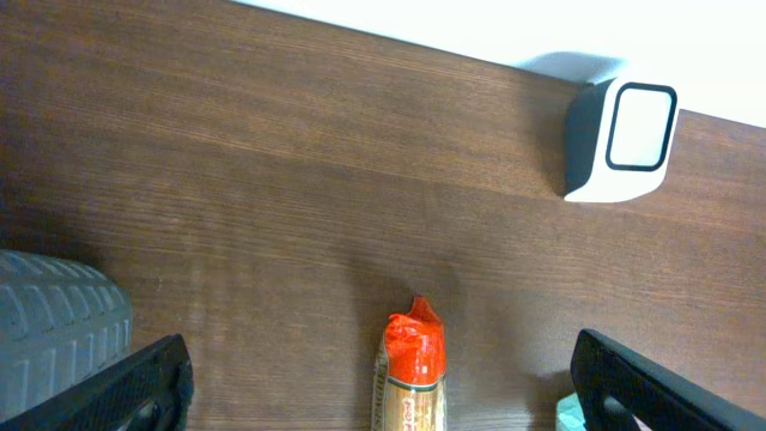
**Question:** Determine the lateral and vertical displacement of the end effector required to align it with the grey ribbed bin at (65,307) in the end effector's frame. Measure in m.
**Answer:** Aligning the claw with the grey ribbed bin at (65,307) in the tool frame takes 0.192 m left and 0.079 m down.

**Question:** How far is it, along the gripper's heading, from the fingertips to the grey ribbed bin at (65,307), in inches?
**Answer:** The grey ribbed bin at (65,307) is 4.4 in ahead.

